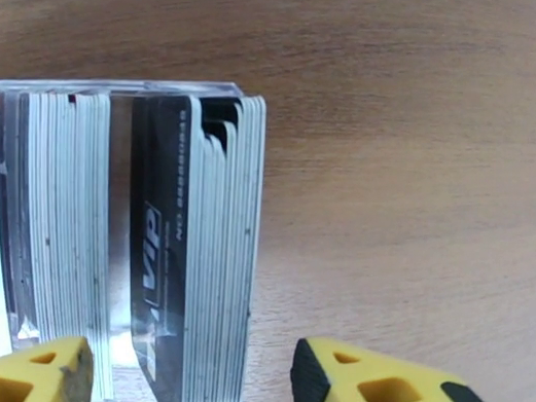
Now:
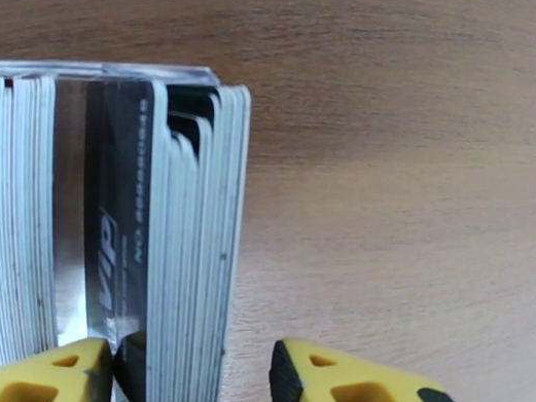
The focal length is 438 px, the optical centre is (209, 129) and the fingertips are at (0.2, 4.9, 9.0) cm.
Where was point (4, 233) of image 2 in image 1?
[67, 223]
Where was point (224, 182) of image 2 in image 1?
[247, 171]
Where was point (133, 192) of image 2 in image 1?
[175, 184]
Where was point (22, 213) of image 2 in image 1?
[82, 205]
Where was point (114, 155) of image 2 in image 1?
[158, 156]
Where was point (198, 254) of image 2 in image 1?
[227, 229]
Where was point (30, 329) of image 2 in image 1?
[86, 305]
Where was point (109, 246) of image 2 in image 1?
[153, 233]
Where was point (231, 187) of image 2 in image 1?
[252, 175]
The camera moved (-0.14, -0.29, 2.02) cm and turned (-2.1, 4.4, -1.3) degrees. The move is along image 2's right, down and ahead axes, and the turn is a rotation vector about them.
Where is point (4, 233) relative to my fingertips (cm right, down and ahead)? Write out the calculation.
In image 1: (67, 223)
Lens distortion: too large to triangulate
Estimated depth ≈ 8.3 cm
Right of the camera ≈ -4.3 cm
Down from the camera ≈ 2.2 cm
Offset = (right, down, depth) − fingertips = (-4.3, 2.2, 8.3) − (0.2, 4.9, 9.0) = (-4.5, -2.7, -0.7) cm
Would the fingertips close on that exact spot? no
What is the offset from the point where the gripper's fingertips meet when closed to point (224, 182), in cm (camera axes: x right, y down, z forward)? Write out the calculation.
In image 1: (247, 171)
Lens distortion: small
Without the rotation = (247, 171) rotated by (2.1, -4.4, 1.3) degrees = (212, 155)
Parallax in y = 155 − 182 = -27 px
Pixels from centre = 155 − 129 = 26 px
Depth = (focal length × move down − pixels from centre × move ahead) ÷ parallax = (438 × (-0.29) − 26 × 2.02) ÷ (-27) = (-127.02 − 52.52) ÷ (-27) = -179.54 ÷ (-27) = 6.6 cm
Right of the camera = (x − centre x) × depth ÷ focal length = (224 − 209) × 6.6 ÷ 438 = 0.2 cm
Down from the camera = (y − centre y) × depth ÷ focal length = (182 − 129) × 6.6 ÷ 438 = 0.8 cm
Offset = (right, down, depth) − fingertips = (0.2, 0.8, 6.6) − (0.2, 4.9, 9.0) = (0.0, -4.1, -2.4) cm
Would the fingertips close on that exact spot? no
